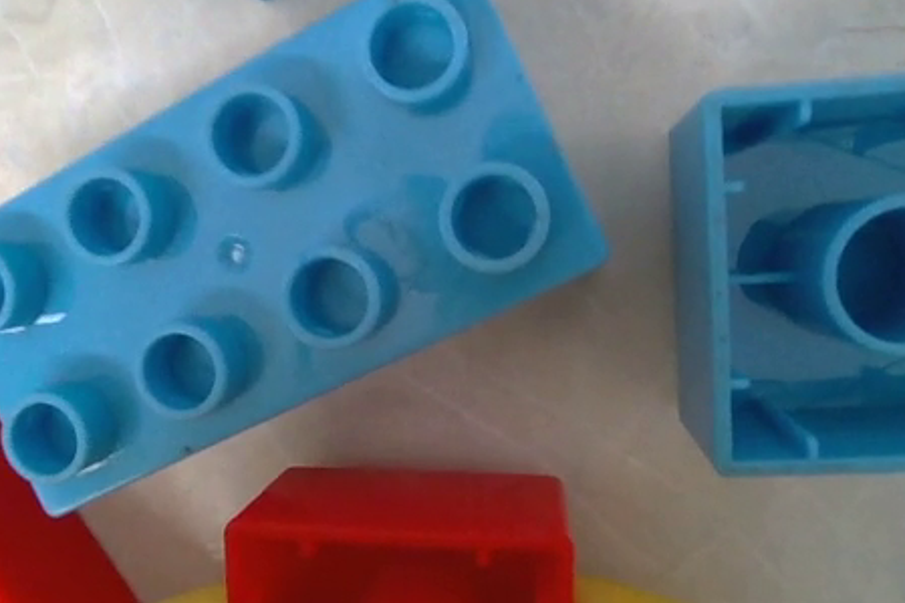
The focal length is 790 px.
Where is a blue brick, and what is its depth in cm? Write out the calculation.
Location: (363, 194)
Edge pixels: (186, 98), (329, 388)
Apparent size = √((329 - 186)² + (388 - 98)²) = 323 px
Actual size ≈ 3.0 cm
Distance from the camera = focal length · actual size / apparent size = 790 · 3.0 / 323 = 7.3 cm
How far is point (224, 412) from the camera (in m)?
0.078
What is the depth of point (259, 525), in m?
0.073
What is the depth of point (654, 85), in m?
0.086
